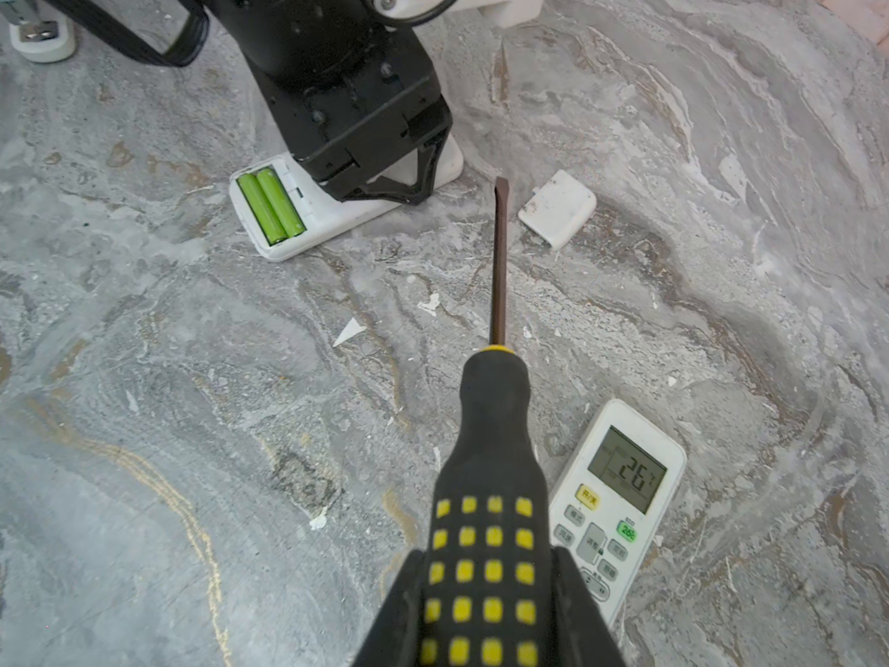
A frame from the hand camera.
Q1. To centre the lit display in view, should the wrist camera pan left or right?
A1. Right

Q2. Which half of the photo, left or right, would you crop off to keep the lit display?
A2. Left

